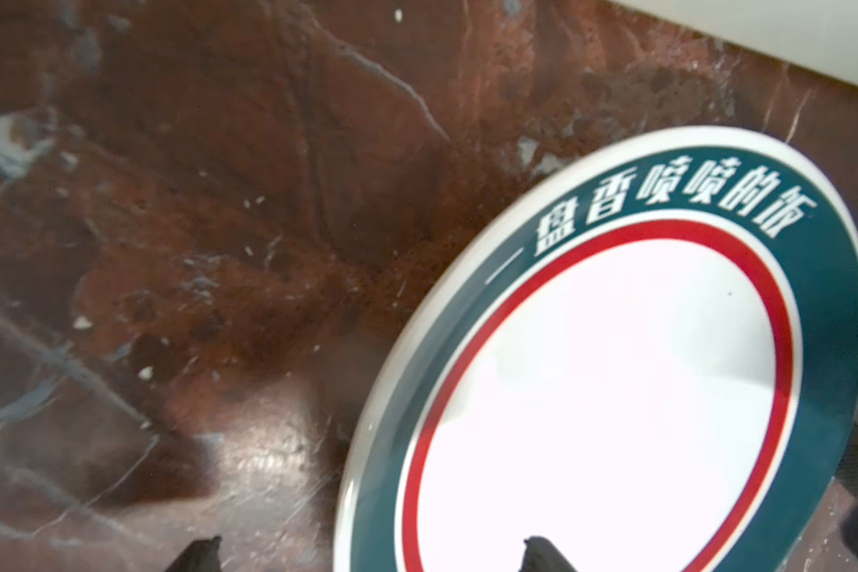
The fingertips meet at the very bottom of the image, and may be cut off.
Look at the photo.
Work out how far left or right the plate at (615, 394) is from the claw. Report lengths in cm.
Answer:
Right 7.4 cm.
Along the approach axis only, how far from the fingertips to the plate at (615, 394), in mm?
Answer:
47 mm.
